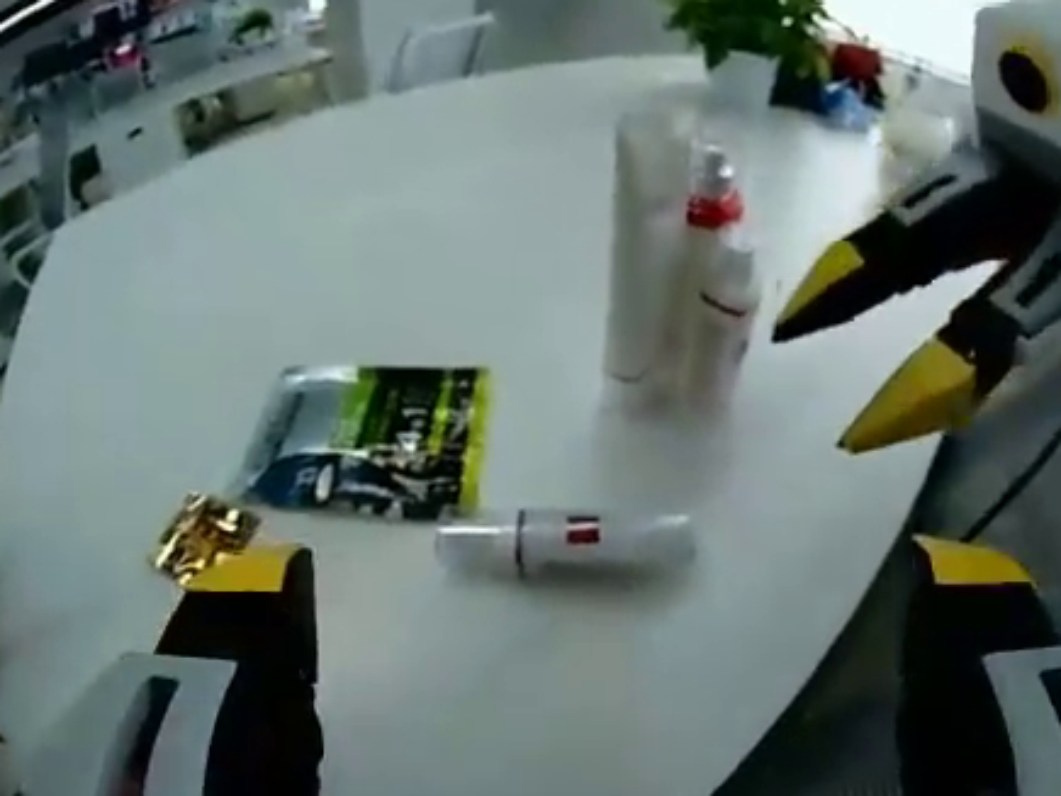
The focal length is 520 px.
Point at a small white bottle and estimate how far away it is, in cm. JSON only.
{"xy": [728, 293], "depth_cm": 27.1}
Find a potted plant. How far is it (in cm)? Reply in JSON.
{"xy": [755, 15], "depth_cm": 82.7}
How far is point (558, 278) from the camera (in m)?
0.439
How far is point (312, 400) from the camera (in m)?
0.314
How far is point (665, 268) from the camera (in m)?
0.266
